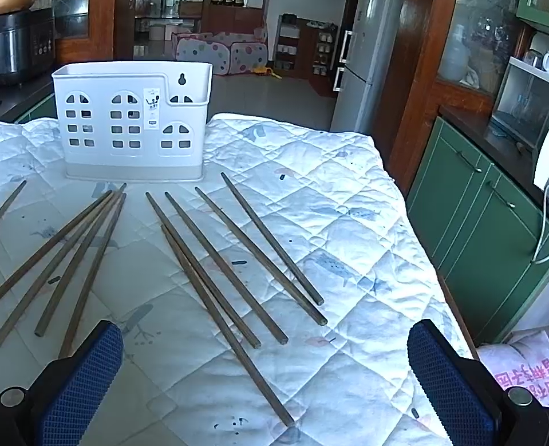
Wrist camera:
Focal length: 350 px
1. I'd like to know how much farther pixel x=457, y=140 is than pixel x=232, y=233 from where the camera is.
approx. 73.8 cm
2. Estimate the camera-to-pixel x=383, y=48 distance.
approx. 175.5 cm
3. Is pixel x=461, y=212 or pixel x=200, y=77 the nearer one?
pixel x=200, y=77
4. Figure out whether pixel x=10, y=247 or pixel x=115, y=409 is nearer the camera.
pixel x=115, y=409
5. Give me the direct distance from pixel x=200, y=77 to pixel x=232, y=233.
approx. 20.4 cm
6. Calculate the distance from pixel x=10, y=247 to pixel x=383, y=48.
approx. 198.9 cm
